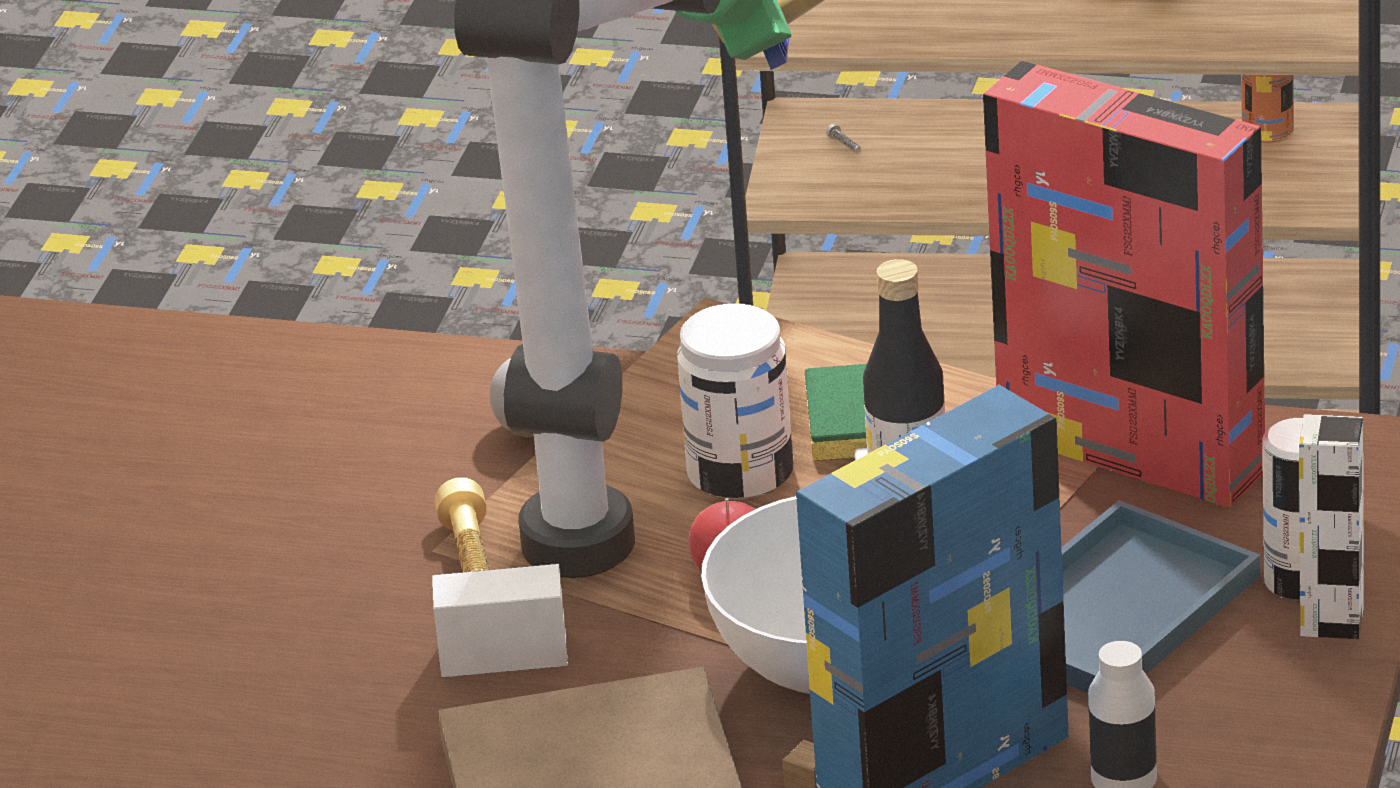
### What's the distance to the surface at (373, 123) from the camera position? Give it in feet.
21.6 ft.

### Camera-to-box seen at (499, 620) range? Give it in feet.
13.3 ft.

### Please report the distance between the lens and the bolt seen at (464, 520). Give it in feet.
13.8 ft.

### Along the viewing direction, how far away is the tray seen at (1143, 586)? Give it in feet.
13.5 ft.

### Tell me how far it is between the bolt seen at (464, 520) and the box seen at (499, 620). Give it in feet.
0.5 ft.

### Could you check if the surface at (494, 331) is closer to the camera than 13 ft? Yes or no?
No.

